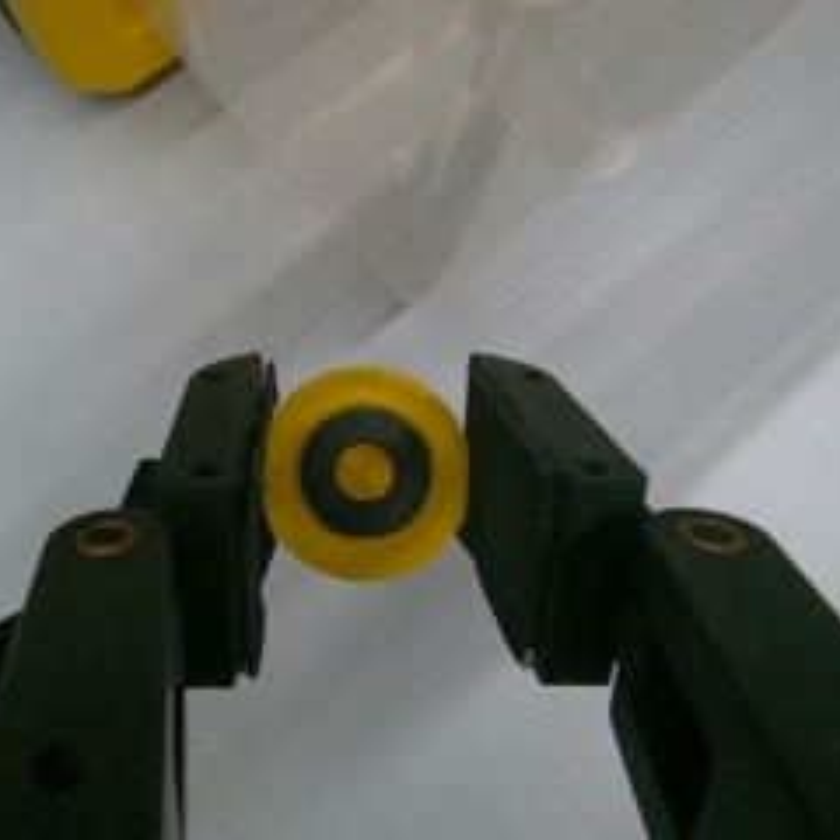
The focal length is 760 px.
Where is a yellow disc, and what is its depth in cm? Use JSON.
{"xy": [369, 453], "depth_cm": 9.4}
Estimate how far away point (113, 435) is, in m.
0.163
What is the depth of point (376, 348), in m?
0.165
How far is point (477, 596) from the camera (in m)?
0.152
